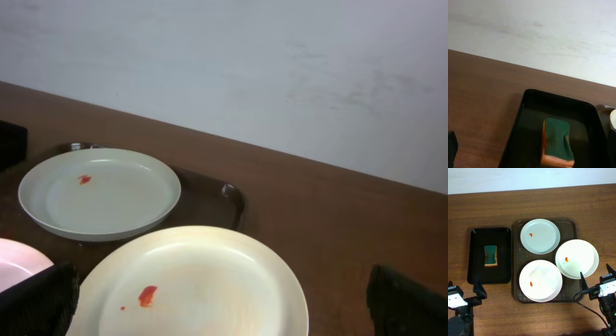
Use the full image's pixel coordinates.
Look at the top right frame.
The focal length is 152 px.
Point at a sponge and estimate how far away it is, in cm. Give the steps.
Position in the image: (557, 143)
Edge pixels: (542, 141), (568, 143)
Size in pixels = sqrt((568 - 542)**2 + (143 - 141)**2) = 26 px
Actual size ~ 4.9 cm
Depth = focal length * actual size / size in pixels = 152 * 4.9 / 26 = 28.6 cm
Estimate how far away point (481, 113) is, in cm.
34.7
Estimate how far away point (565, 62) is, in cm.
61.1
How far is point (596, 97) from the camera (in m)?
0.52
